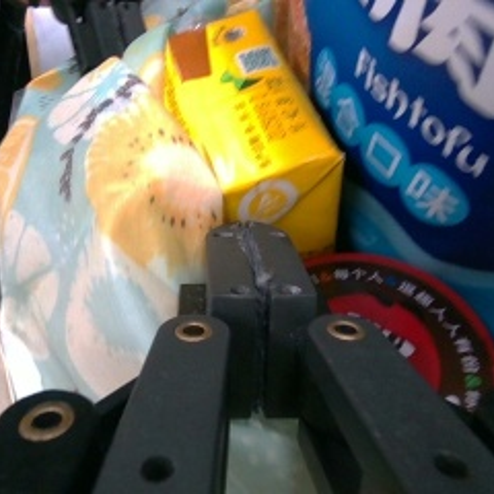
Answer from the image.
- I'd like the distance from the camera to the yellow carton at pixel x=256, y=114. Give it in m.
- 0.107 m
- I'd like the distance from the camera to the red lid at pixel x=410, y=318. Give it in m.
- 0.107 m
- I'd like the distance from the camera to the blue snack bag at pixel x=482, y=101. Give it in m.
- 0.077 m
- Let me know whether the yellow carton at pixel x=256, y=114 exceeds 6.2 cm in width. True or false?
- false
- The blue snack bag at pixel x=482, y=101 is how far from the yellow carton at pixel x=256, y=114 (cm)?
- 4.8 cm
